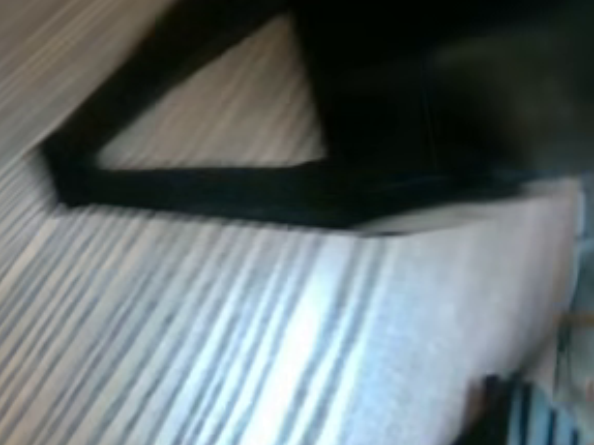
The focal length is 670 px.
<question>Tell me by how much point (220, 79) is farther from the camera than point (100, 408). (Unit: mm) Reply in plain English.</question>
<answer>About 95mm.</answer>
<question>Point (150, 232) closer than point (54, 402)?</question>
<answer>no</answer>
<question>Which is the closer of the two, point (9, 137) or point (7, 414)? Reply in plain English.</question>
<answer>That would be point (7, 414).</answer>
<question>Checking: how far is point (135, 230) from my camera right now? (Unit: mm) Reply in plain English.</question>
<answer>It's about 247mm away.</answer>
